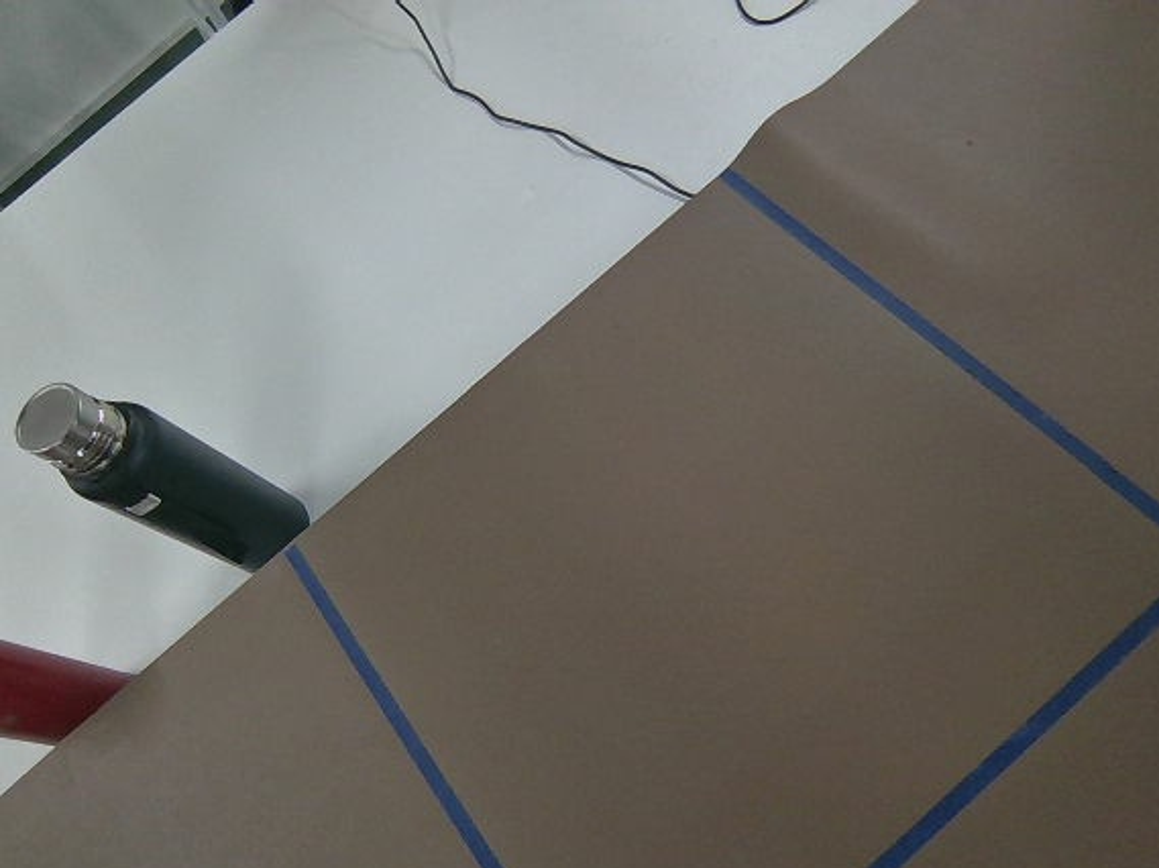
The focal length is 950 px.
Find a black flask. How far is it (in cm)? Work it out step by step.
Pixel: (125, 457)
Opposite edges: (137, 521), (183, 430)
Span in the image = sqrt((183 - 137)^2 + (521 - 430)^2) = 102 px
Real span ≈ 6.8 cm
Depth = focal length * real span / span in the image = 950 * 6.8 / 102 = 63.3 cm
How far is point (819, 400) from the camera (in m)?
0.59
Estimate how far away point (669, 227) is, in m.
0.67
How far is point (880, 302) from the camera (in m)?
0.60
